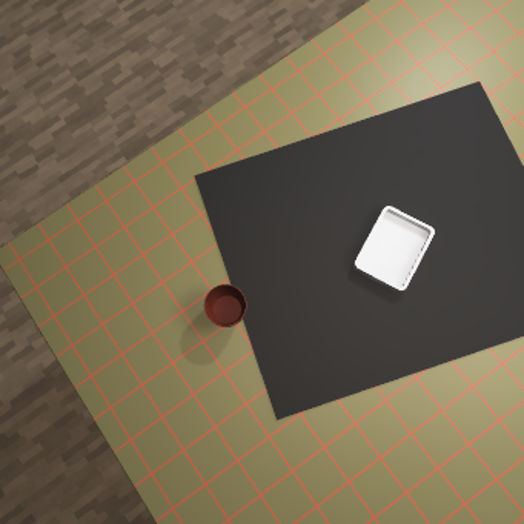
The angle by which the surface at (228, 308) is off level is 0°.
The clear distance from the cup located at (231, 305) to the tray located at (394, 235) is 181 millimeters.
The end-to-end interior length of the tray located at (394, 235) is 106 millimeters.
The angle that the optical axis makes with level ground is 77°.
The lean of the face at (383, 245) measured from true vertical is 90°.
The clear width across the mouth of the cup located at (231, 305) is 62 millimeters.
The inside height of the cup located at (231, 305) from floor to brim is 46 millimeters.
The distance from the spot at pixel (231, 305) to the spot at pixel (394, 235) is 283 millimeters.
